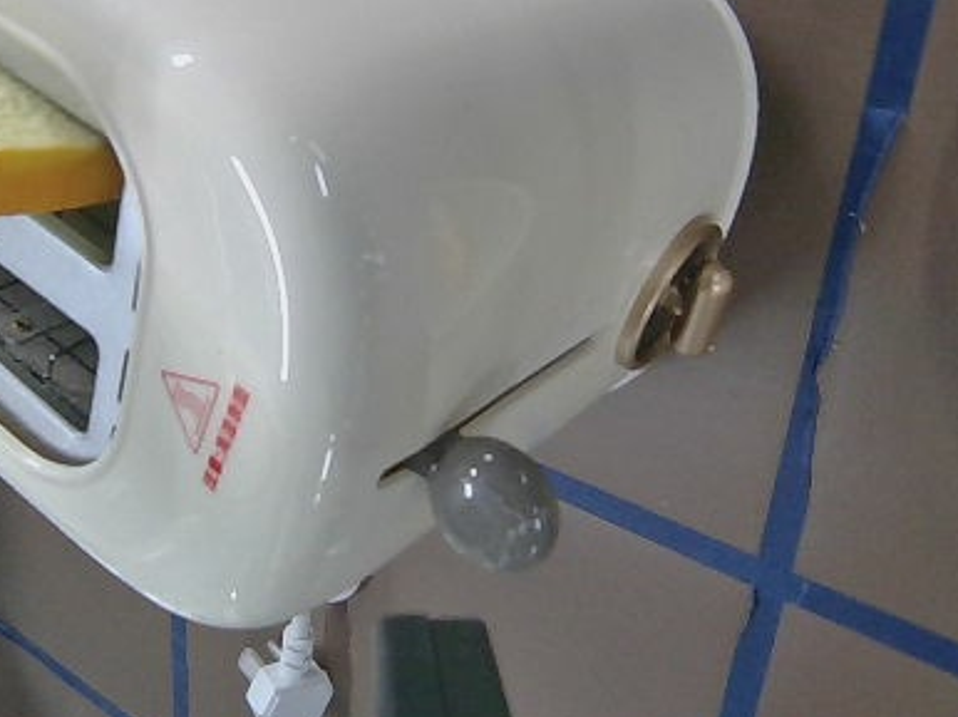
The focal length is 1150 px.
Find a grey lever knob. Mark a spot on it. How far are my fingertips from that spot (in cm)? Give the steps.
Where the fingertips would meet: at (432, 698), depth ≈ 16.0 cm
Grey lever knob: at (492, 497), depth ≈ 18.9 cm
Ahead = object depth - fingertip depth = 18.9 - 16.0 = 2.9 cm
Right of the fingertips ≈ 1.2 cm
Down from the fingertips ≈ -2.2 cm
Total distance = sqrt(ahead^2 + right^2 + down^2) = sqrt(2.9^2 + 1.2^2 + (-2.2)^2) = 3.8 cm
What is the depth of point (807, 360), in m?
0.296
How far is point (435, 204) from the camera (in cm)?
18.1
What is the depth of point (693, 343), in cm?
26.6
